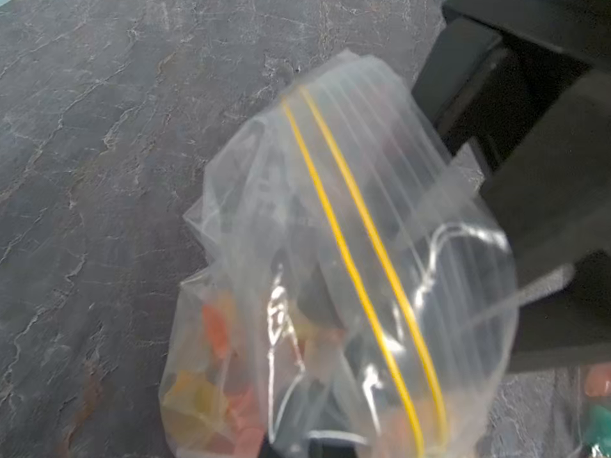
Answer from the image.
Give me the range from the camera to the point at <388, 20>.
40.7 centimeters
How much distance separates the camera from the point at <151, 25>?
36.8 centimeters
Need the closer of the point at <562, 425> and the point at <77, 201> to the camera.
the point at <562, 425>
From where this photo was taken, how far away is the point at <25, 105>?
30.2 centimeters
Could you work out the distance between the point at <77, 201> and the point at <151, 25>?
18.8 centimeters
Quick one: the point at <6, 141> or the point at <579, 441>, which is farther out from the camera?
the point at <6, 141>
